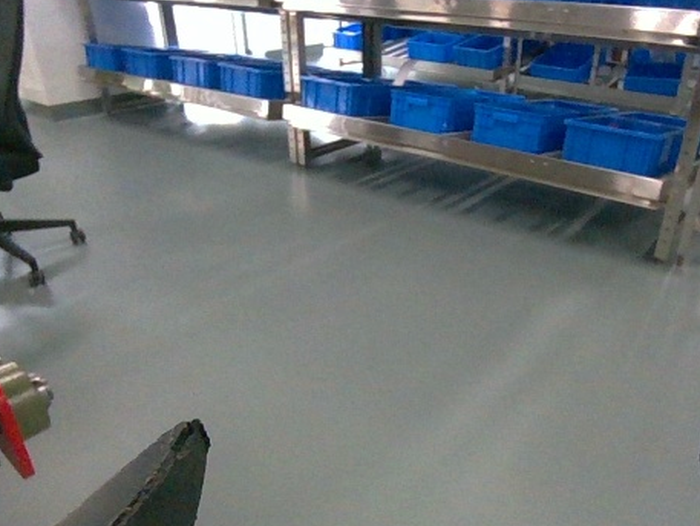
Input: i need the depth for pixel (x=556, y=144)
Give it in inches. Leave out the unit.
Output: 98.8
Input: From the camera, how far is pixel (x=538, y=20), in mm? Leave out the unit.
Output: 2222
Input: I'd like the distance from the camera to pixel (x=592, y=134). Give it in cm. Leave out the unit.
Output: 225.7
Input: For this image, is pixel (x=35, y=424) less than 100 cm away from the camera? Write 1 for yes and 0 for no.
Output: 1
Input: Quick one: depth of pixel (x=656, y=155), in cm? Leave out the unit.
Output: 215.0
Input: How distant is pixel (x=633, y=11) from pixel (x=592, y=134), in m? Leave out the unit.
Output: 0.426
